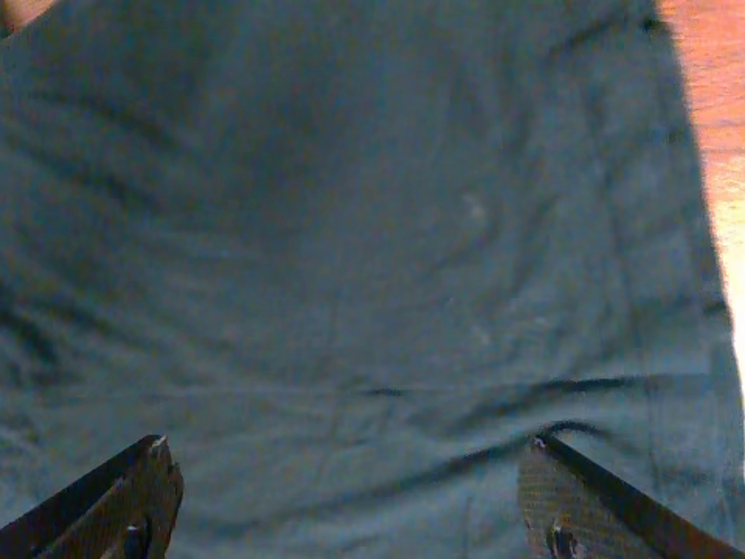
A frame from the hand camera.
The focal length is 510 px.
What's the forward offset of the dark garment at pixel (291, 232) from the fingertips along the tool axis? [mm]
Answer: about 186 mm
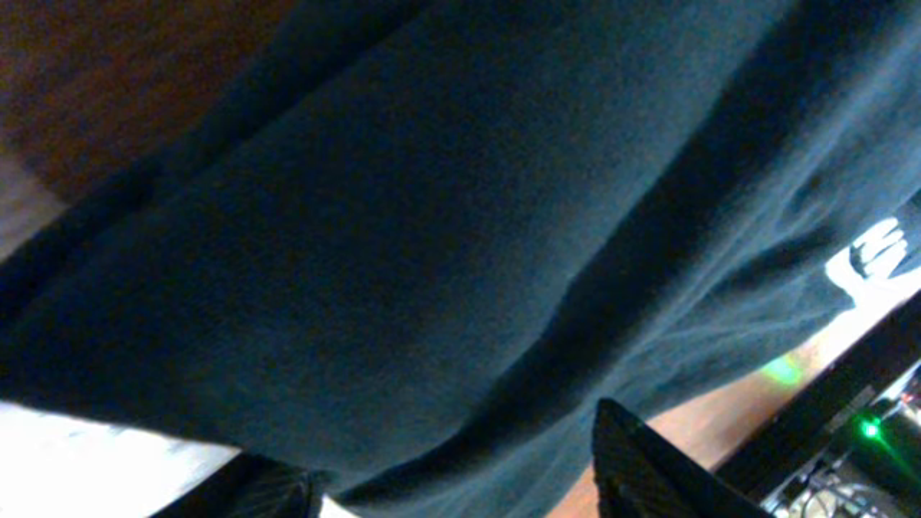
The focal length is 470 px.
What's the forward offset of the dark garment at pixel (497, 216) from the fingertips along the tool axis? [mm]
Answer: about 8 mm
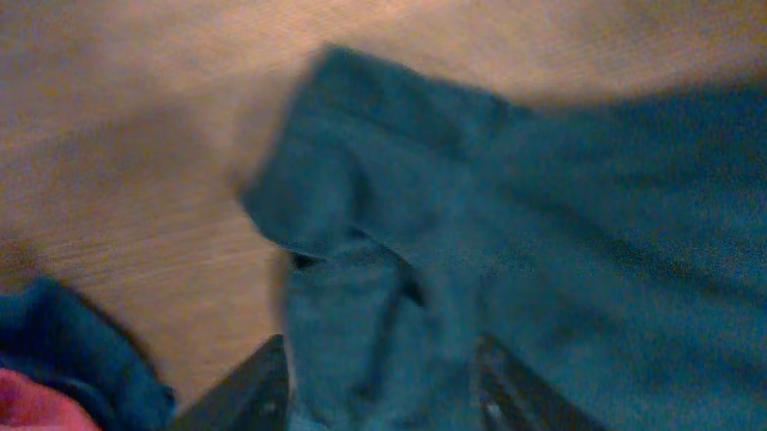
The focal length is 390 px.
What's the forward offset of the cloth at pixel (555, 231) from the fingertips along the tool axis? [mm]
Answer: about 103 mm
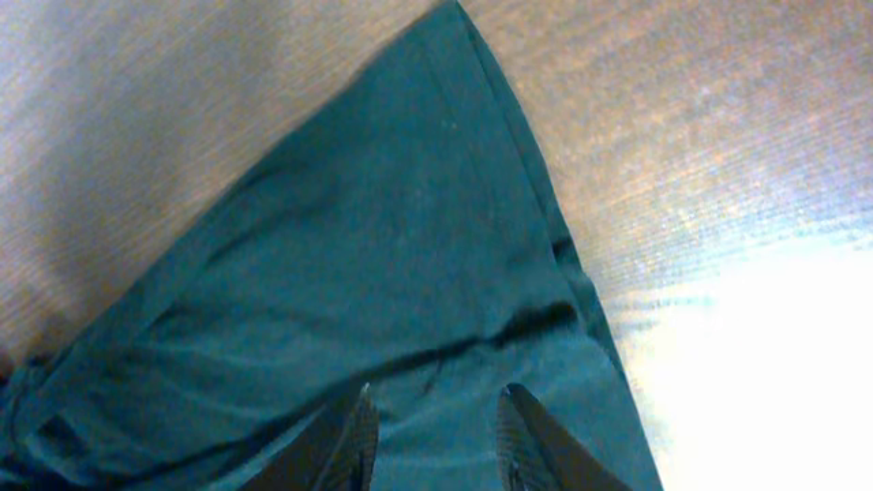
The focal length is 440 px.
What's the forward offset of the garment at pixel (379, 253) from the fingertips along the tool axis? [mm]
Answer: about 164 mm
